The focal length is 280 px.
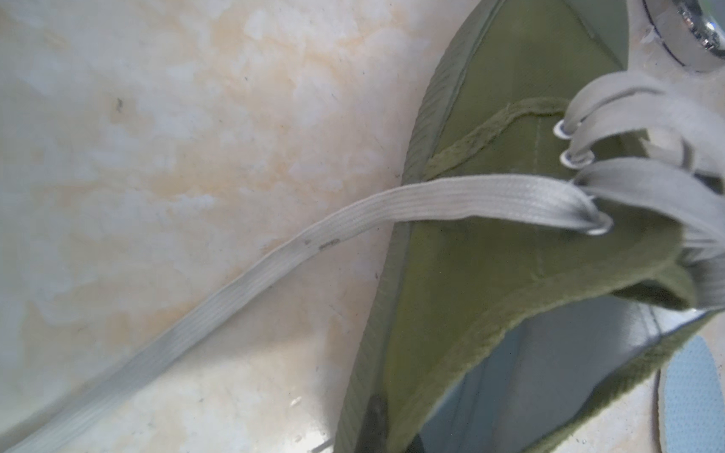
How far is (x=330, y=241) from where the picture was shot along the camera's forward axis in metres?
0.14

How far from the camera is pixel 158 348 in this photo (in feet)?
0.38

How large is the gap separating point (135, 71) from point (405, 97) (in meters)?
0.11

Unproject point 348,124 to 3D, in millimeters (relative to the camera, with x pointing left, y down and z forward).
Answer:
(6, -45, 140)

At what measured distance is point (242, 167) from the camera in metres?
0.13

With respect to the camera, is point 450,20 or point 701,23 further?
point 701,23

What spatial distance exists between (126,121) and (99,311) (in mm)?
68

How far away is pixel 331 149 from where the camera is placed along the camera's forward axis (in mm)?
137

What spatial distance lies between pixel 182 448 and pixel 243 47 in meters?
0.16

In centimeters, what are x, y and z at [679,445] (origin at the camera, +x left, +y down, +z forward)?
(-25.1, 16.1, 20.1)

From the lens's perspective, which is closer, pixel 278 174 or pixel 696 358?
pixel 278 174

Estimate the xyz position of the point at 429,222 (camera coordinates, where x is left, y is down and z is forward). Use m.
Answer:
(-0.025, -0.001, 0.103)

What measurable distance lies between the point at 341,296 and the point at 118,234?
9.1 cm

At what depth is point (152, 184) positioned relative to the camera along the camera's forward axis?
0.386 feet

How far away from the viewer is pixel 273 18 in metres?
0.13

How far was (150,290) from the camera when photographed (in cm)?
11.6

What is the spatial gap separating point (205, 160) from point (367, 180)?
70 mm

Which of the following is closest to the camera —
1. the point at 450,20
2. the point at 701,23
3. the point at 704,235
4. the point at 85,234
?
the point at 704,235

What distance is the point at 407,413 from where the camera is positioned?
7.0 centimetres

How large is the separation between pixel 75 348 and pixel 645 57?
358 millimetres

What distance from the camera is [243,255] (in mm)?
126

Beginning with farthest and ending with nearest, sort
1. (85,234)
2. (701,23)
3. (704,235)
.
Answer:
(701,23) > (85,234) > (704,235)

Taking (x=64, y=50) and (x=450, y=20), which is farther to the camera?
(x=450, y=20)
